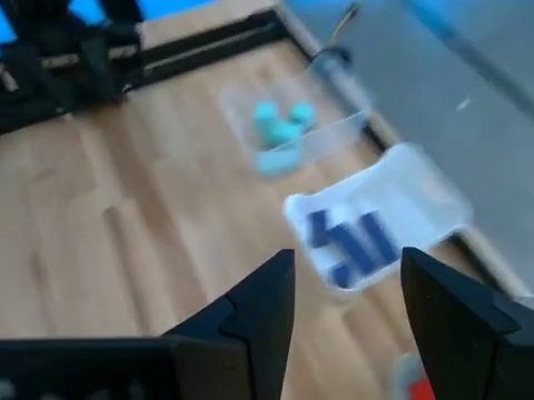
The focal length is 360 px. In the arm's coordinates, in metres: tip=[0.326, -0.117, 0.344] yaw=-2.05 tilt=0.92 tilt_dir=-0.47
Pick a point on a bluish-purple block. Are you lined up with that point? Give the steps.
Bluish-purple block: pixel (386, 249)
Spot straight below the gripper: (332, 381)
Offset right in the picture ≈ 0.073 m
Offset up in the picture ≈ 0.156 m
Picture right, in the arm's axes = (cos(yaw), sin(yaw)) = (cos(-2.05), sin(-2.05)) = (-0.461, -0.887)
Picture up, in the arm's axes = (-sin(yaw), cos(yaw)) = (0.887, -0.461)
Move = offset right × picture right + offset up × picture up = 0.073 × (-0.461, -0.887) + 0.156 × (0.887, -0.461) = (0.105, -0.137) m
New position = tip + move = (0.326, -0.117) + (0.105, -0.137) = (0.431, -0.254) m
Distance to move = √(0.105² + (-0.137)²) = 0.173 m
Lined up (within 0.02 m)? 0.173 ≥ 0.02, so no
